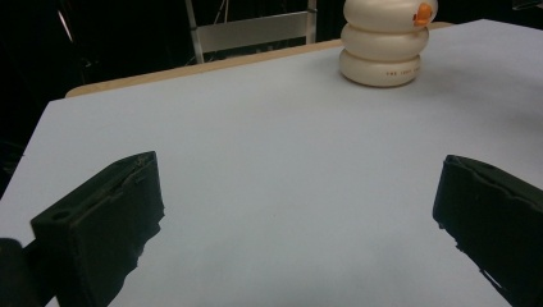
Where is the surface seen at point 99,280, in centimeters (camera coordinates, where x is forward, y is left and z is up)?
(6.1, 3.8, -2.8)

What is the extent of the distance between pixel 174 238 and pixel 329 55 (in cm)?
37.7

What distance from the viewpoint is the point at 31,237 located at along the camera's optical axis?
18.9 centimetres

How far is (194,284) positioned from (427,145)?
22.2 cm

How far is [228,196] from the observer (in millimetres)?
211

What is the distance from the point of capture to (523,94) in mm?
317

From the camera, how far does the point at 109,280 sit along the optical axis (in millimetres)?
64

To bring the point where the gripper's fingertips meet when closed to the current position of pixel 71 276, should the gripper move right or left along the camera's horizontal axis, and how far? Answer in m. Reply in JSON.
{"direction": "left", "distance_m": 0.051}

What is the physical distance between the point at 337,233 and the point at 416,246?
0.048m

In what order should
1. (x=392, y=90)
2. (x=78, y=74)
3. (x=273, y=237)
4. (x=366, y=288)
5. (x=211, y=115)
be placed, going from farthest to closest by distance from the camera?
(x=78, y=74), (x=392, y=90), (x=211, y=115), (x=273, y=237), (x=366, y=288)

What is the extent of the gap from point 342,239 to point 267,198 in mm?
61

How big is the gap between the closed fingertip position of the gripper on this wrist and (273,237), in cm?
8.2

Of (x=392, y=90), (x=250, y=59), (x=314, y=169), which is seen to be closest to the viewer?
(x=314, y=169)

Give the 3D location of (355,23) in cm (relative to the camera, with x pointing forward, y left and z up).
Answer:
(32.0, -9.7, 15.1)

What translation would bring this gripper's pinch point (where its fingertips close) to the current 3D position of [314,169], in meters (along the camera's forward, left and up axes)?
(0.117, -0.026, -0.006)

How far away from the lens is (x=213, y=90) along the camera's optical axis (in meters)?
0.363

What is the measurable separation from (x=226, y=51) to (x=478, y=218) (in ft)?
6.310

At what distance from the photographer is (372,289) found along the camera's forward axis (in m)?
0.151

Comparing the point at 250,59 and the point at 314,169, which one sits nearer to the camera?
the point at 314,169

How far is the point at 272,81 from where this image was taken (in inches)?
14.83

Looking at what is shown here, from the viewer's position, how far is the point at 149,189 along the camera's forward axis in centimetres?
7.9

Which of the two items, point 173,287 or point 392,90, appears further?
point 392,90

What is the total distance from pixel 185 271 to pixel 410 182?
0.173 metres

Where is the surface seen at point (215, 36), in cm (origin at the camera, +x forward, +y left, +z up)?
(166.7, 33.6, 70.7)

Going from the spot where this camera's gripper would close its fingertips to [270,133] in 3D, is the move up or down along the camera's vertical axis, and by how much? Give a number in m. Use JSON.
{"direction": "up", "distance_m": 0.027}

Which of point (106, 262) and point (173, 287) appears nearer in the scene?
point (106, 262)

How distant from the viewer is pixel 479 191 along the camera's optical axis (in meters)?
0.075
